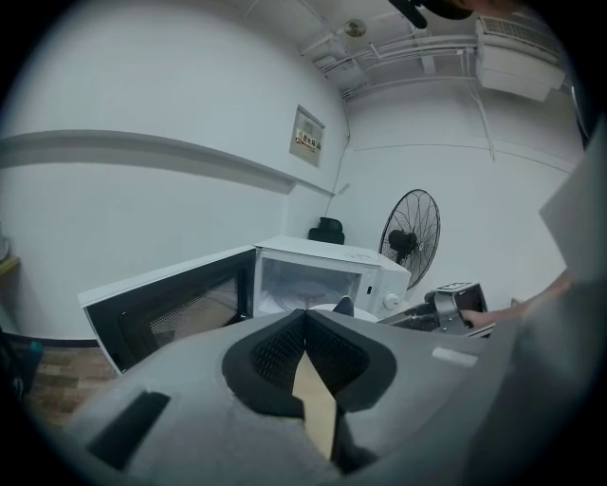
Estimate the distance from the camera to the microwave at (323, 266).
0.371 m.
